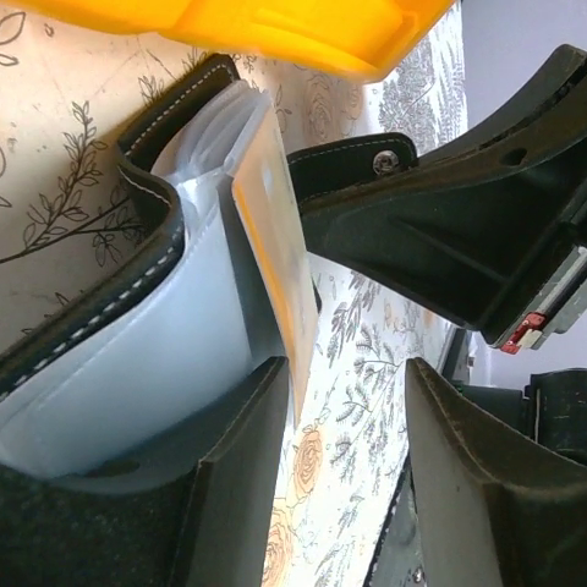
Give the along-axis distance from the fingertip plane to the yellow bin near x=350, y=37.
(A) 0.008 m (B) 0.036 m (C) 0.017 m (D) 0.075 m
-> (D)
Does the ray from the fingers go within 0.038 m of the yellow bin?
(A) No (B) Yes
-> (A)
